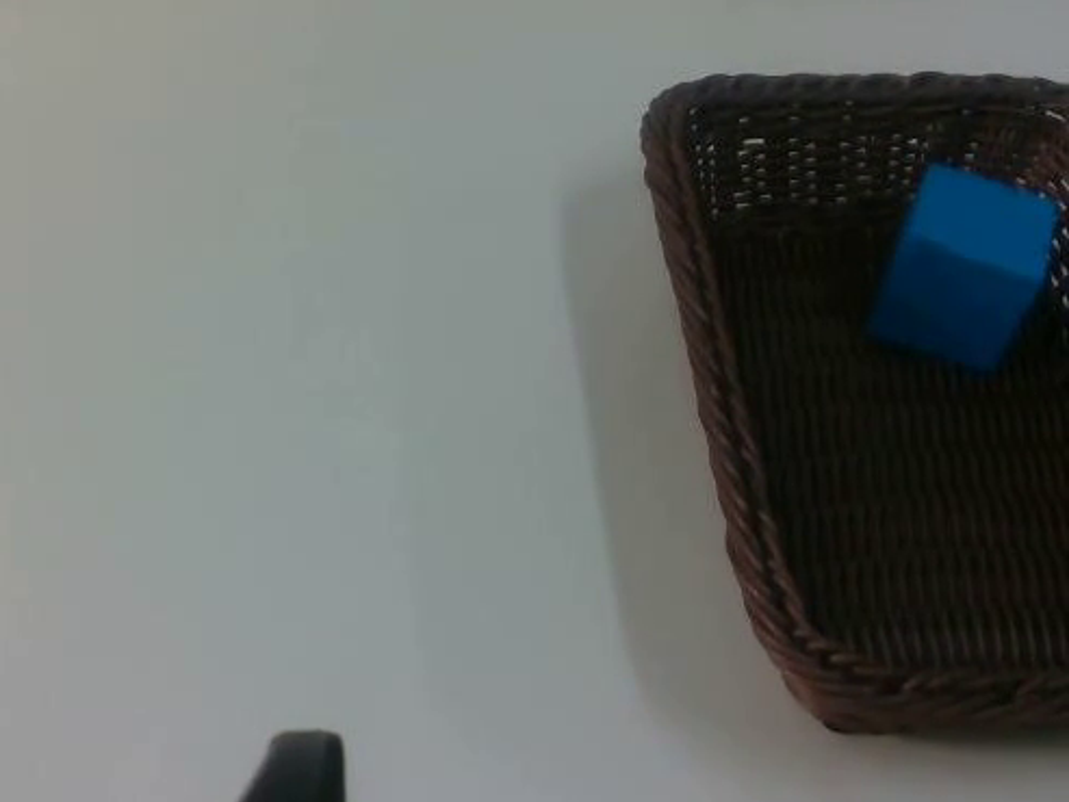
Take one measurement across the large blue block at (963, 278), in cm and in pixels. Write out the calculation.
True size ≈ 7.0 cm
Opposite edges: (937, 358), (997, 181)
Size in pixels = √((997 - 937)² + (358 - 181)²) = 187 px
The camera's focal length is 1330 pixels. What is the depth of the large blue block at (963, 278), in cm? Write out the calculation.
Distance from the camera = focal length · true size / size in pixels = 1330 · 7.0 / 187 = 49.8 cm
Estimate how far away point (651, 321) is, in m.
0.559
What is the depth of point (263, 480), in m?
0.504
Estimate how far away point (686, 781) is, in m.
0.426
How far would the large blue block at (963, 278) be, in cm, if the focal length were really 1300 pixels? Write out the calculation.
Distance from the camera = focal length · true size / size in pixels = 1300 · 7.0 / 187 = 48.7 cm
